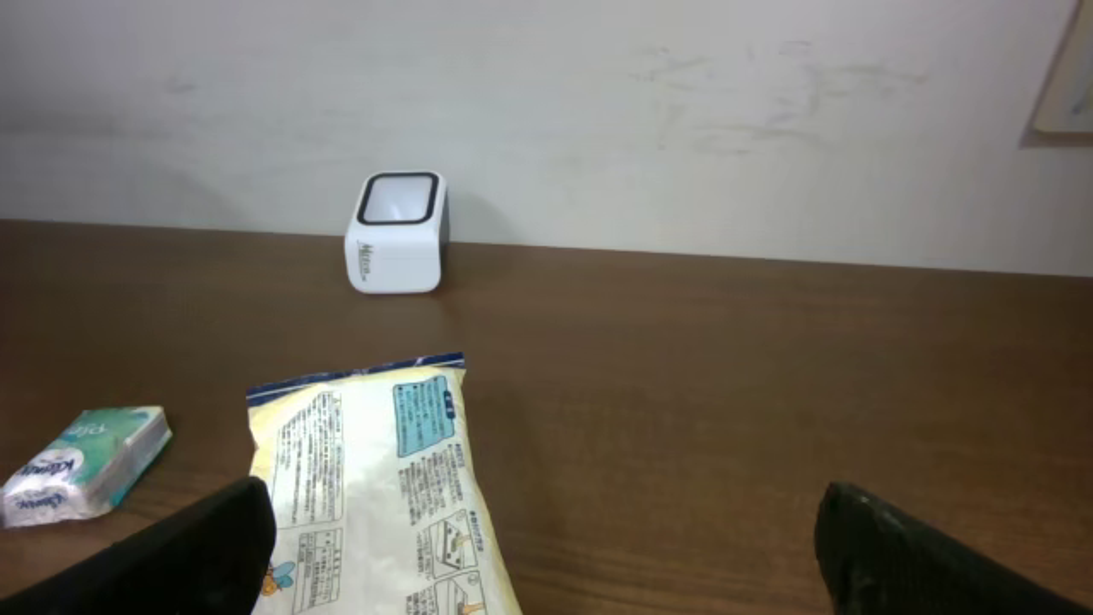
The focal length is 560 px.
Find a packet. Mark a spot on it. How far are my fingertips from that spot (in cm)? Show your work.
Where the fingertips would meet: pixel (540, 509), depth ~ 9.5 cm
Packet: pixel (74, 480), depth ~ 28.8 cm
Forward = object depth - fingertip depth = 28.8 - 9.5 = 19.3 cm
Right of the fingertips ~ -24.5 cm
Down from the fingertips ~ 5.7 cm
Distance = sqrt(forward**2 + right**2 + down**2) = sqrt(19.3**2 + (-24.5)**2 + 5.7**2) = 31.7 cm
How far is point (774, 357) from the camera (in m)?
0.437
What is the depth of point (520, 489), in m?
0.324
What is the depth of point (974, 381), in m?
0.407
